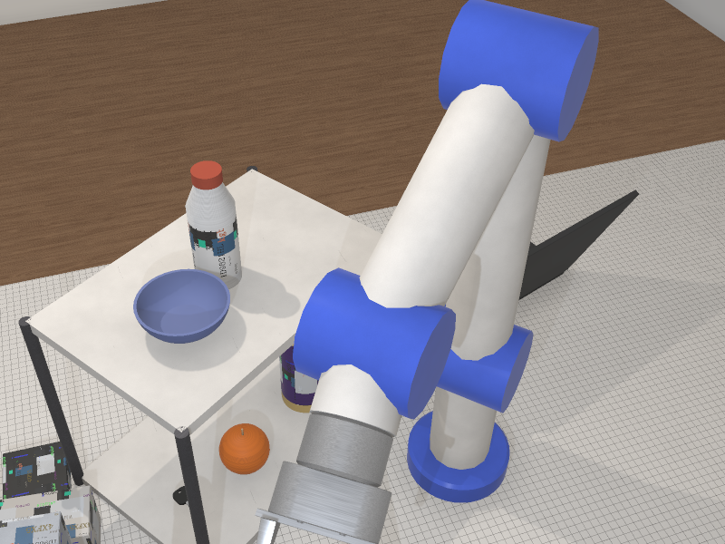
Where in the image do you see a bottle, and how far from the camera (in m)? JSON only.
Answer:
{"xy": [213, 224], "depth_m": 0.856}

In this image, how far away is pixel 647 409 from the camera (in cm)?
116.9

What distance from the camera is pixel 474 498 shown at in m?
1.049

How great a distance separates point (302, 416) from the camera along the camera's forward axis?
1.132 metres

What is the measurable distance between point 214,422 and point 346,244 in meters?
0.318

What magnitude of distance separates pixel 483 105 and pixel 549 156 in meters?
2.272

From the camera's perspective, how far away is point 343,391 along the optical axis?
0.680m

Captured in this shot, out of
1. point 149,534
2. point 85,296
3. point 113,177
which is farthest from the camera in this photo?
point 113,177

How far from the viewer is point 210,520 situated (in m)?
1.017

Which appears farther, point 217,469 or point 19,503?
point 217,469

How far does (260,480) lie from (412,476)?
0.187m

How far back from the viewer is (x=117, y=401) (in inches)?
45.70

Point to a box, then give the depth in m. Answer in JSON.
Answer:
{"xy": [35, 471], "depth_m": 1.046}

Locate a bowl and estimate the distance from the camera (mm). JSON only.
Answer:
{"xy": [182, 306], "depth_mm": 894}

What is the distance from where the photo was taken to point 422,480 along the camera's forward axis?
1056 millimetres

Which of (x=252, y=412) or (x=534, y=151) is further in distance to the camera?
(x=252, y=412)

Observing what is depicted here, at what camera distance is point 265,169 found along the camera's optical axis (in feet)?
9.204

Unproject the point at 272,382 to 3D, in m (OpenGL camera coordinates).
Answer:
(-0.121, -0.148, -1.174)

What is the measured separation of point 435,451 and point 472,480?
0.056 meters

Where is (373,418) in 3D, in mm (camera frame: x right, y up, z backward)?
(9, -113, -676)
